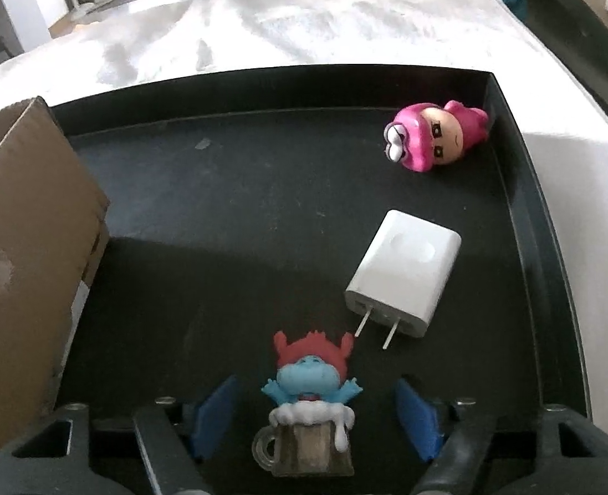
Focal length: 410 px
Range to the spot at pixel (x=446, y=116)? 0.201 meters from the camera.
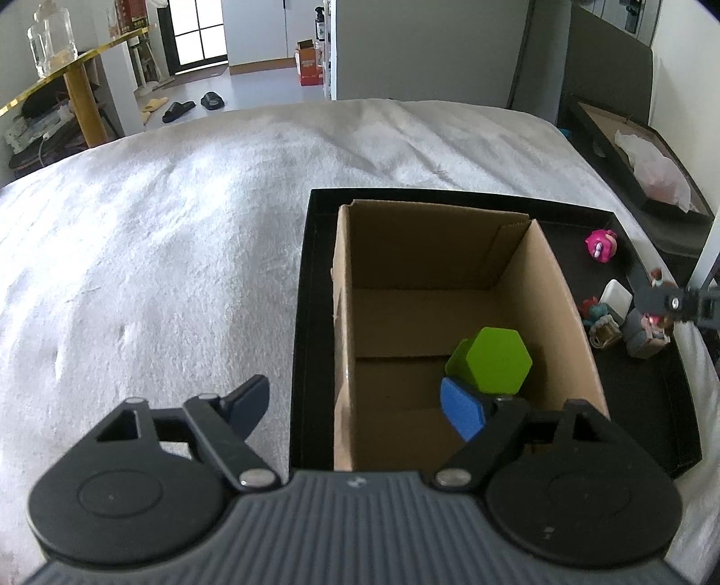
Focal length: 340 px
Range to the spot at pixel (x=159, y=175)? 0.459 meters from the camera.
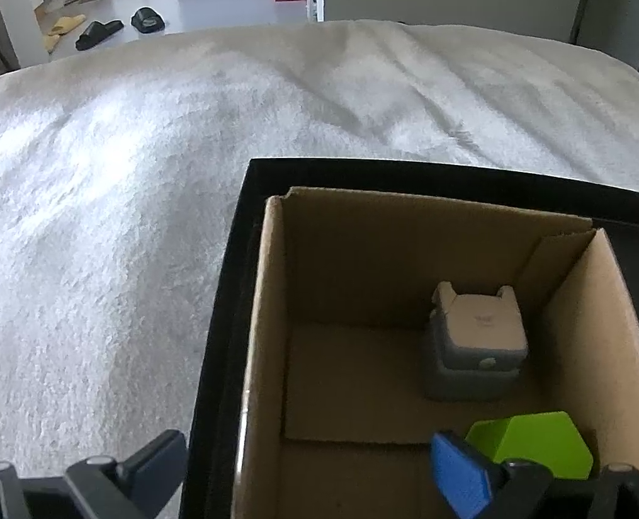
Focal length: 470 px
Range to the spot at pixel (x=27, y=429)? 0.223 meters from the camera.
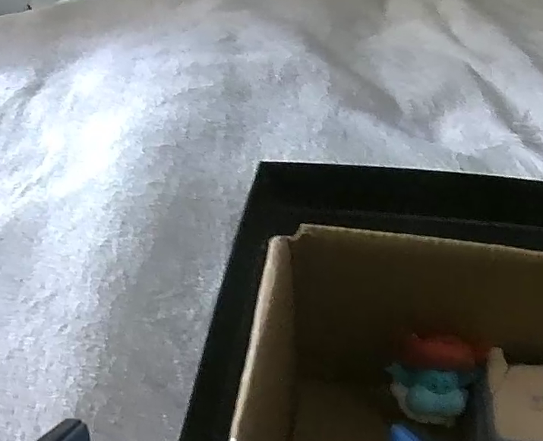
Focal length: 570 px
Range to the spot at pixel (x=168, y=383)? 0.254 meters from the camera.
